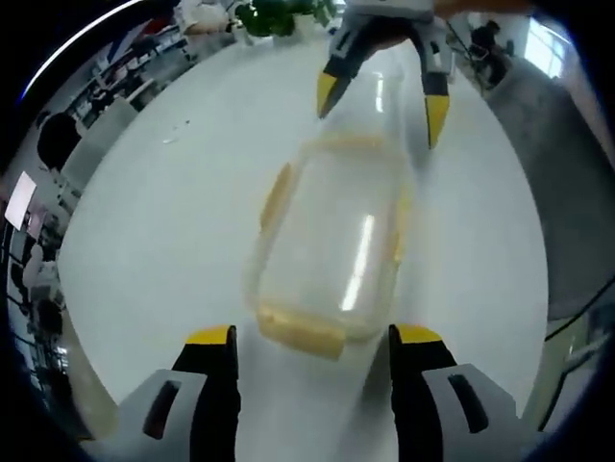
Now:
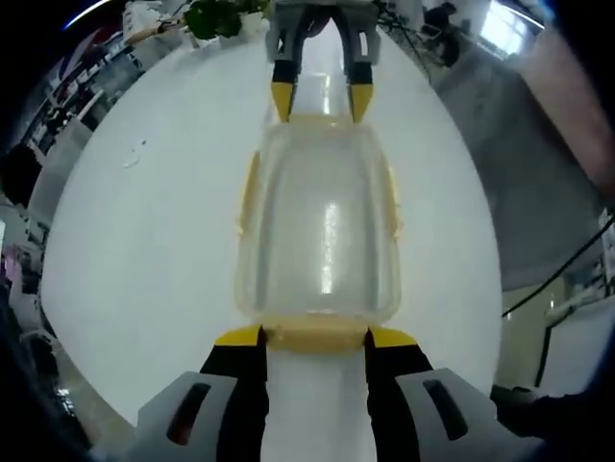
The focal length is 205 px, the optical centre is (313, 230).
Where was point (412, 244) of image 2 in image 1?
[469, 253]
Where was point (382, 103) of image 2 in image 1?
hidden
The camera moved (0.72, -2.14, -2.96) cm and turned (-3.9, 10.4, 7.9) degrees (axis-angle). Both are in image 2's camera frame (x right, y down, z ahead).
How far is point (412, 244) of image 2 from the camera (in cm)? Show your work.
Same point in image 1: (469, 253)
Lens distortion: too large to triangulate
Depth: about 19.2 cm
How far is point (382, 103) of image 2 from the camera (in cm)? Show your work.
Same point in image 1: hidden, so can't triangulate
Depth: about 27.5 cm
